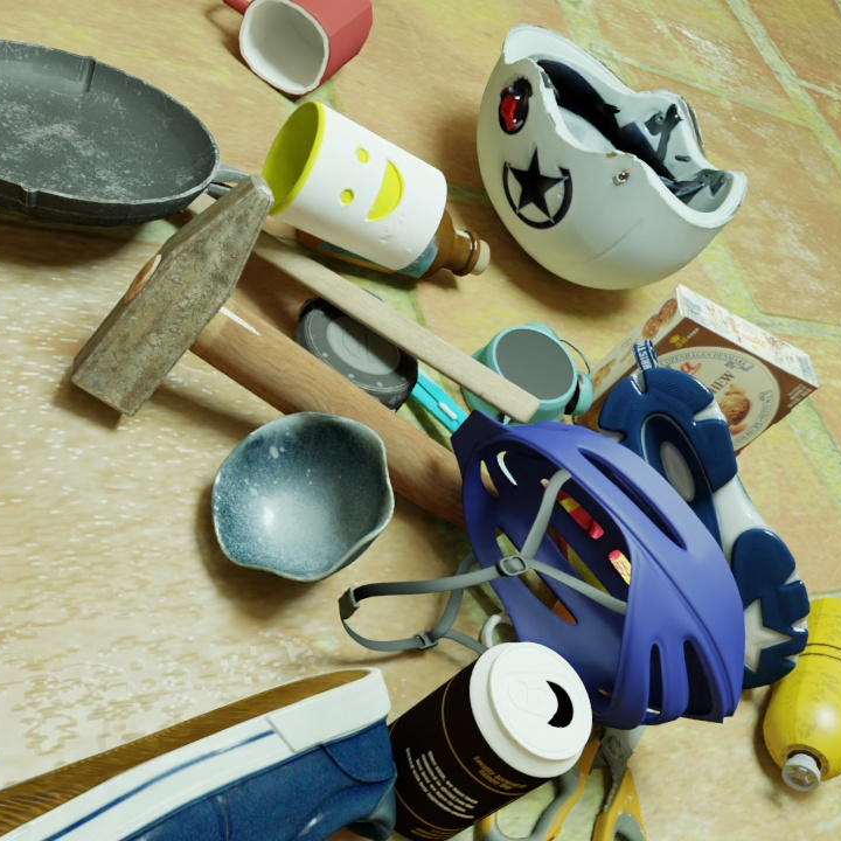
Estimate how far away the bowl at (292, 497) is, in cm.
64.2
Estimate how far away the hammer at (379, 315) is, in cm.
74.3
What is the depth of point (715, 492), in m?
0.76
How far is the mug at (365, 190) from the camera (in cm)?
74.9
